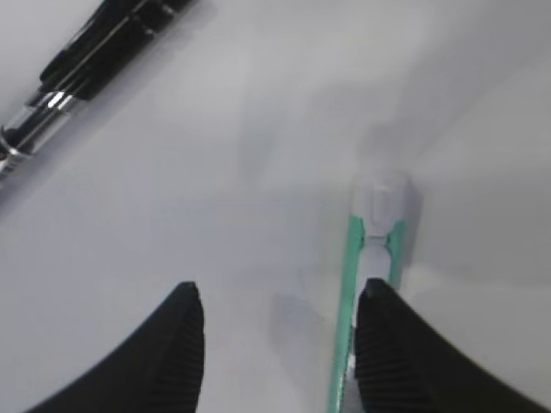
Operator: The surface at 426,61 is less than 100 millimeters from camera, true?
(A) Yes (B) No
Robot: B
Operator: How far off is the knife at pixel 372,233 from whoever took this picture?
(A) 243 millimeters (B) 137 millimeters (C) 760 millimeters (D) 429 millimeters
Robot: B
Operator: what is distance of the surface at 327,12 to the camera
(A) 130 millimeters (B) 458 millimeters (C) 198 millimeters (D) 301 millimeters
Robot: A
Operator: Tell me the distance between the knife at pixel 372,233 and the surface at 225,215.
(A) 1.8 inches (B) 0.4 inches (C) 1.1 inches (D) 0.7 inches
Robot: A
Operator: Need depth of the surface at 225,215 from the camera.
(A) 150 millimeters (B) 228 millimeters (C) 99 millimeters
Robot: A
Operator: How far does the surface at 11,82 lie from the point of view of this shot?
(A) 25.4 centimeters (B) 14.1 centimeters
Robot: B
